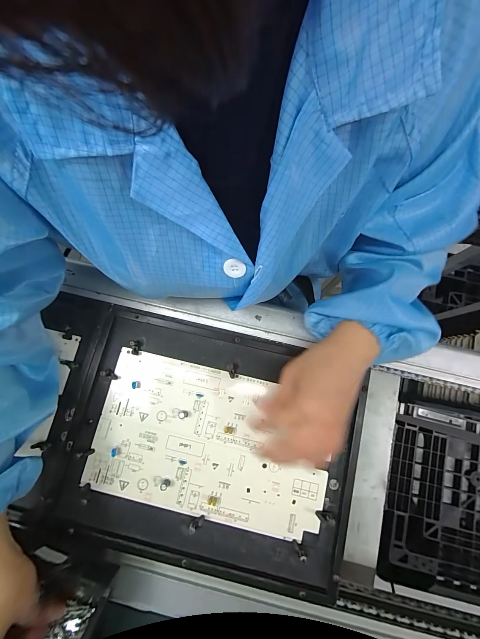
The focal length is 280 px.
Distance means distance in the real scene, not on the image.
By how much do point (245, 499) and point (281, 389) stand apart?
0.488 feet

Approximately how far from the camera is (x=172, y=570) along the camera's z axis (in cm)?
31.7

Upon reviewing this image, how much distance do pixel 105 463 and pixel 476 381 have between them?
0.480 m

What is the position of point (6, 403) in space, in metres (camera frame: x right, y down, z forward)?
(-0.216, 0.078, 0.258)

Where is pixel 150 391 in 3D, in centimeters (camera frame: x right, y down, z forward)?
(-11.6, 9.3, 36.1)

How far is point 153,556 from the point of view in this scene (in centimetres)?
31.6

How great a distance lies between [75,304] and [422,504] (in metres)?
1.085

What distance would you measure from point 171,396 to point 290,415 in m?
0.161

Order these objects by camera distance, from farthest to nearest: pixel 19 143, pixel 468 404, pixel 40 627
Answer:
pixel 468 404 > pixel 40 627 > pixel 19 143

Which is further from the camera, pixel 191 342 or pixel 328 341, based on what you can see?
pixel 191 342

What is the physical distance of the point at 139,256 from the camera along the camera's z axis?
0.791ft

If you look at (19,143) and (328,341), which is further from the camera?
(328,341)

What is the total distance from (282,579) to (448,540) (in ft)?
2.695

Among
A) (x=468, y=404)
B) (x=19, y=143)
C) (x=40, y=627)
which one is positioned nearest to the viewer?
(x=19, y=143)

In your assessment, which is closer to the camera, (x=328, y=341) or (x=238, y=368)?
(x=328, y=341)

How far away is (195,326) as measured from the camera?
0.379 m

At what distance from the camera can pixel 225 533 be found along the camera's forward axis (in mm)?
331

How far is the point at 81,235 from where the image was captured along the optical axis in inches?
9.34

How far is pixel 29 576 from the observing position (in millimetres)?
246

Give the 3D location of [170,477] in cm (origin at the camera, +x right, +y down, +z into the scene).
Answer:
(-8.4, 19.3, 34.0)

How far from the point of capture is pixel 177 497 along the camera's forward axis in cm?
33.6

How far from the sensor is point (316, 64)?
155mm

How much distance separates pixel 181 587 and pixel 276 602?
106 millimetres
